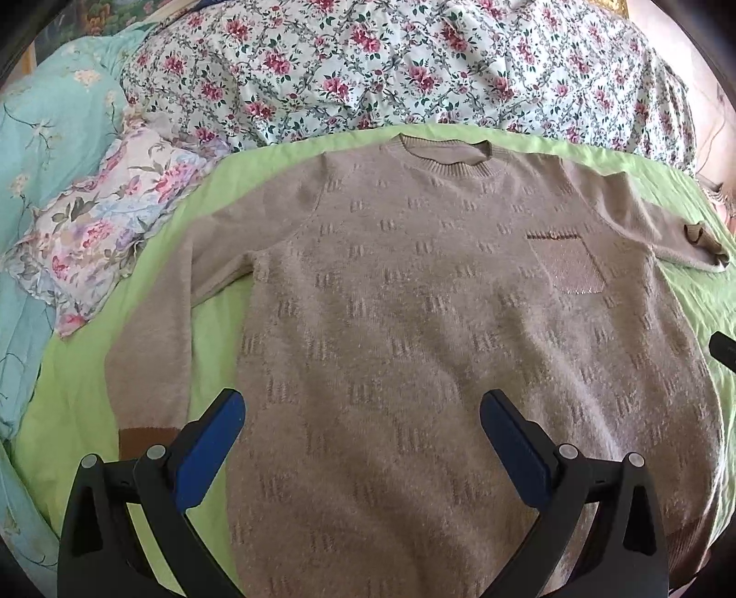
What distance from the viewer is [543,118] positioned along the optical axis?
14.50 inches

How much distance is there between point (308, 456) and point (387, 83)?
517 millimetres

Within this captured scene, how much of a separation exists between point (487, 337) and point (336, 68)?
17.10 inches

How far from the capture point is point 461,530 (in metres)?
0.123

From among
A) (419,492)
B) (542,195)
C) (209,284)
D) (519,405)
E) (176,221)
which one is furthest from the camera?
(176,221)

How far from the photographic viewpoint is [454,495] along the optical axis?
0.140 metres

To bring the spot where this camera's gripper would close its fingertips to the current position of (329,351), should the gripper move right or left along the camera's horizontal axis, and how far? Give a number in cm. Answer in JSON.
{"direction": "left", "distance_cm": 2.5}

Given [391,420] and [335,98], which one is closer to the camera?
[391,420]

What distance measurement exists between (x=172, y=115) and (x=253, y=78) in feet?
0.672

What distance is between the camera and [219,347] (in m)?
0.237

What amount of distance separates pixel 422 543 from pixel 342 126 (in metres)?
0.568

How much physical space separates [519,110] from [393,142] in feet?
0.880

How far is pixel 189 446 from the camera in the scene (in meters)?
0.066

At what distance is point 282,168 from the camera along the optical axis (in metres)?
0.385

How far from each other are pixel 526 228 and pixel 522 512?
11.16 inches

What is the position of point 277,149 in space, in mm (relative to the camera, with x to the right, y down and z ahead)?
(-147, -276, 421)

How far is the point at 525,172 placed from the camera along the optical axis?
321mm

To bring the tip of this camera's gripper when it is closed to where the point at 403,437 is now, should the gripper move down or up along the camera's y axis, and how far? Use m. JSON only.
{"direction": "down", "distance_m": 0.049}

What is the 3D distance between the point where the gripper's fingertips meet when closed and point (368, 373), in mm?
73

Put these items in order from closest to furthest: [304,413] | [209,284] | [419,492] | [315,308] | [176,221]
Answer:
[419,492] < [304,413] < [315,308] < [209,284] < [176,221]

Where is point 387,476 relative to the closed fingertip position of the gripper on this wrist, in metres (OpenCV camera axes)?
(0.016, 0.069, 0.022)

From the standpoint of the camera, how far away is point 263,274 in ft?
0.863

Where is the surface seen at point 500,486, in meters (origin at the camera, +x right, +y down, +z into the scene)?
(0.087, 0.112, 0.137)

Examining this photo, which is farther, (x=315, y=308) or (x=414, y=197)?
(x=414, y=197)

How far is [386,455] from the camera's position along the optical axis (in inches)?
6.40

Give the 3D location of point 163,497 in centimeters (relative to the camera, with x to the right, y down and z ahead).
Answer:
(-4.8, 4.6, 4.5)

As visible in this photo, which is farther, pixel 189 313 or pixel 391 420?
pixel 189 313
